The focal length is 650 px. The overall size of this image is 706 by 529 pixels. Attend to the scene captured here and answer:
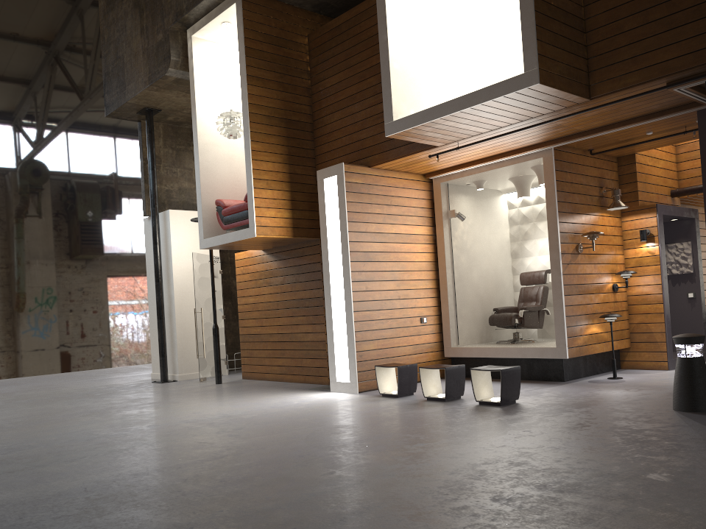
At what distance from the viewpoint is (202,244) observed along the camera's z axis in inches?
404

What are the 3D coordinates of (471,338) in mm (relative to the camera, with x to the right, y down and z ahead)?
(1812, 1138, 9953)

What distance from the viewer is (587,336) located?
8594mm

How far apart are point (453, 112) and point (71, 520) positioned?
16.8ft

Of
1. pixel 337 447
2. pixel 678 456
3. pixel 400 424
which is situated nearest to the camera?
pixel 678 456

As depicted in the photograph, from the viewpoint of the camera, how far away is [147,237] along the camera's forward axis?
1292cm

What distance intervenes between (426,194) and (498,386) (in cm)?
309

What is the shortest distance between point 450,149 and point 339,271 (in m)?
2.16

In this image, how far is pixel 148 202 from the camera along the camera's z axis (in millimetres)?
12741

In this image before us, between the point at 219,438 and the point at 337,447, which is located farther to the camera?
the point at 219,438

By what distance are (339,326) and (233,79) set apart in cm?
477

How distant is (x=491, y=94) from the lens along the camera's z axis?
645 cm

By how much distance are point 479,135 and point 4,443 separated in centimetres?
613

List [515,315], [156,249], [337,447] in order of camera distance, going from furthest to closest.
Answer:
[156,249]
[515,315]
[337,447]

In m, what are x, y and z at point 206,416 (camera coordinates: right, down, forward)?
(-1.67, 1.74, 7.33)

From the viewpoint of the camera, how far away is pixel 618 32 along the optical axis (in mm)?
6475

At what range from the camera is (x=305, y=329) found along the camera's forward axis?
10.2 m

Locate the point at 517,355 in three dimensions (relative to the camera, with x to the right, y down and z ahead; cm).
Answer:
(221, 123, 877)

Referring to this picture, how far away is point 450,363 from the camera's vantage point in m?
9.85

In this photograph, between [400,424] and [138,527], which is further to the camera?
[400,424]

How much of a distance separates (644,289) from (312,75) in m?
5.77

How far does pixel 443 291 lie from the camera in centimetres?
973

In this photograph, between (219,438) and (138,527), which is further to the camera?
(219,438)
